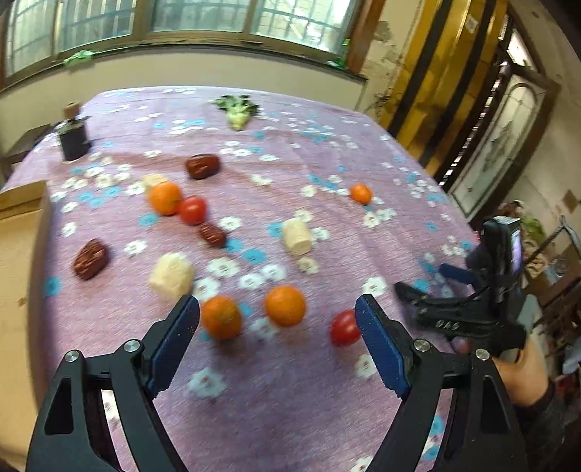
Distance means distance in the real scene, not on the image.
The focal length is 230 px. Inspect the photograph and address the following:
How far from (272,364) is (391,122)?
1.651 metres

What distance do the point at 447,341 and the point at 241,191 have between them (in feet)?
1.024

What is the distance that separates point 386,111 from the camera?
4.457ft

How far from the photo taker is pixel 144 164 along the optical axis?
27.0cm

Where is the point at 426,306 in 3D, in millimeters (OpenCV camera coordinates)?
(131, 66, 189)

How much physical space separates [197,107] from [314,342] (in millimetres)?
518

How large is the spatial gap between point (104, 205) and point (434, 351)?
31.8 centimetres

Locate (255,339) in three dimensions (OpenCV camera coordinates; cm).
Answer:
(-2.7, 8.2, 17.2)

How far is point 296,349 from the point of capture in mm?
175

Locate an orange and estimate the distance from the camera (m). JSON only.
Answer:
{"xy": [222, 317], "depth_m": 0.153}

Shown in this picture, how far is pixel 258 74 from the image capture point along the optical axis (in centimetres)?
106.7

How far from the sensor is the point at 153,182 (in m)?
0.226

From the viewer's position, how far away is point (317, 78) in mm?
1164

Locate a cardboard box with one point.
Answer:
(10, 282)

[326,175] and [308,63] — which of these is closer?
[326,175]

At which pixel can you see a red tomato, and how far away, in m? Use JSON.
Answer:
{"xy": [344, 328], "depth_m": 0.174}

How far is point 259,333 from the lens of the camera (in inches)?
6.95

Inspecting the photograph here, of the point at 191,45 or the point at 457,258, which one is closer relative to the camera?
the point at 457,258

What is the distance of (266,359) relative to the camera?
0.163m

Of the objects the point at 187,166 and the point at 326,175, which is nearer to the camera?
the point at 187,166
